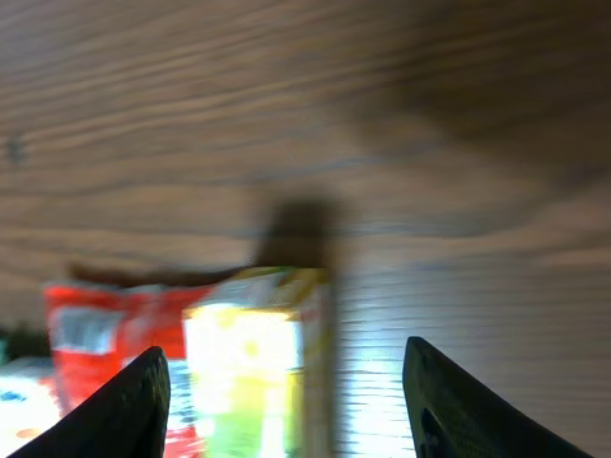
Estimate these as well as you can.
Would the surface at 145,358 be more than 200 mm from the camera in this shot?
No
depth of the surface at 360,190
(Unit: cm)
17.7 cm
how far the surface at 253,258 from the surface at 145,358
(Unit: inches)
4.4 in
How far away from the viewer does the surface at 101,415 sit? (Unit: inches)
2.5 in
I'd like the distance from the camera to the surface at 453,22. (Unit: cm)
15.9 cm
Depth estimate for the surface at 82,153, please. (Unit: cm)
21.0 cm
